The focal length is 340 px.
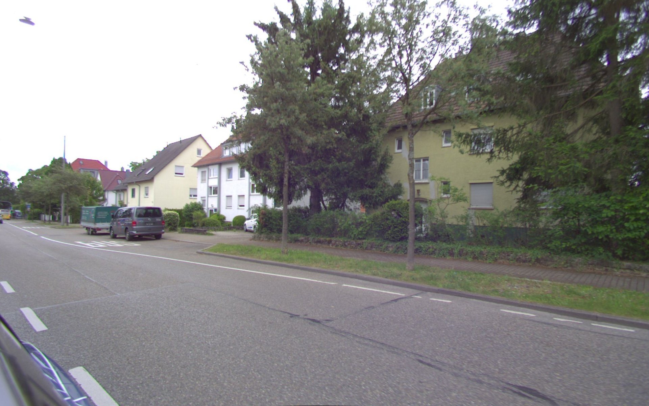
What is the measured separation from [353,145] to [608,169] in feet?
32.6

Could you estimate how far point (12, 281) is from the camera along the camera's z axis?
23.9ft

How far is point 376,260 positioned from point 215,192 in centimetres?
2932

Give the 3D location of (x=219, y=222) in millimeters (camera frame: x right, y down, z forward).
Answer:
(-8546, 1701, 28768)

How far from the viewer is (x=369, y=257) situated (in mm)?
11255

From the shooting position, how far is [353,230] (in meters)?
13.4

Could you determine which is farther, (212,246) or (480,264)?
(212,246)

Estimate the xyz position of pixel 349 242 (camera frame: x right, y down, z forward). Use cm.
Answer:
(118, 157, 1335)

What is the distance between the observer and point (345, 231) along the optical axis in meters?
14.1

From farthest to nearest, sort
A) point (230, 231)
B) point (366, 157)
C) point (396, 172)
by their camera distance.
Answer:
point (230, 231), point (396, 172), point (366, 157)

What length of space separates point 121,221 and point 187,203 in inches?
987

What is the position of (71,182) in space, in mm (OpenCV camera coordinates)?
(-27971, -2171, 38058)

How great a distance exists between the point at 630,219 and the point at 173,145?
51.9m

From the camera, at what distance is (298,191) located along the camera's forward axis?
15.0 meters

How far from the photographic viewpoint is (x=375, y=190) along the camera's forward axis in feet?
52.3

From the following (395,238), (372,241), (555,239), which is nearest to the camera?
(555,239)

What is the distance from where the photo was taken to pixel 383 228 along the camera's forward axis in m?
12.8

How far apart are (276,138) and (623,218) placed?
382 inches

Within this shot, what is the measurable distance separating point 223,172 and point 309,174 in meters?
20.6

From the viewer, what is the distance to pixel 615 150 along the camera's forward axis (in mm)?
9543

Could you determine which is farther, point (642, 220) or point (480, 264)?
point (480, 264)

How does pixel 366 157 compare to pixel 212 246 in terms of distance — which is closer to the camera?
pixel 212 246

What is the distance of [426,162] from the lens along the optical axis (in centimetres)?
1990
